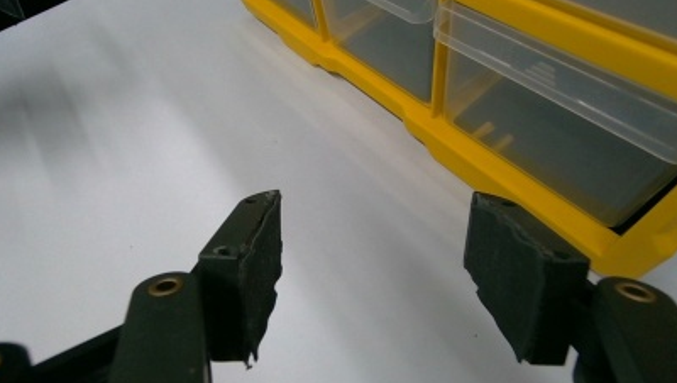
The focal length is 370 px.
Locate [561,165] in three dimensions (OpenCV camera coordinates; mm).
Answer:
(112, -13, 184)

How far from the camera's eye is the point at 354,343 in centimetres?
19.6

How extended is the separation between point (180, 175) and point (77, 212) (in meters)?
0.085

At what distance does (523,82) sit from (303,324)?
0.536 feet

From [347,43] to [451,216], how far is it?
14.9 centimetres

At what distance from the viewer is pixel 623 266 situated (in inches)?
6.80

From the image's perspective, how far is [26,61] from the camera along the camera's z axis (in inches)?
16.47

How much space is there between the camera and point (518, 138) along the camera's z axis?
19.6 centimetres

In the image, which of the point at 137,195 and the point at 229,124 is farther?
the point at 229,124

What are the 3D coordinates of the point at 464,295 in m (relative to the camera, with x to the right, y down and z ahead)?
(0.068, 0.056, 0.199)

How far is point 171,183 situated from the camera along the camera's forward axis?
11.06 inches

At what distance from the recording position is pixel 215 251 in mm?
72

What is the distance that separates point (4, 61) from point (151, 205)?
1.101 ft

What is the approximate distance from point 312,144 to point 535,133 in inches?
5.91

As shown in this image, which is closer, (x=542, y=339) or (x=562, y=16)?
(x=542, y=339)

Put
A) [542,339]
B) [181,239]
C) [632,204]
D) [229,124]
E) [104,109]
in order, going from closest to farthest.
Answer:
[542,339], [632,204], [181,239], [229,124], [104,109]

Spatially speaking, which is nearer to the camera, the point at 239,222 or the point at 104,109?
the point at 239,222

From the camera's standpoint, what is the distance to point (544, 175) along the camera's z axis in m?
0.197

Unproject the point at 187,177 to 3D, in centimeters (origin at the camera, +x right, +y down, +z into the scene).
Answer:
(-11.6, -1.1, 28.2)

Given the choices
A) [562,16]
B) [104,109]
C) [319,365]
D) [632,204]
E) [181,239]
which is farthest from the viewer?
[104,109]

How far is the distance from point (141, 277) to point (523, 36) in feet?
0.836

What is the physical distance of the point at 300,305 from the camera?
0.696 feet

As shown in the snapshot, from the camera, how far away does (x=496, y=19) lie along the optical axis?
0.154 meters
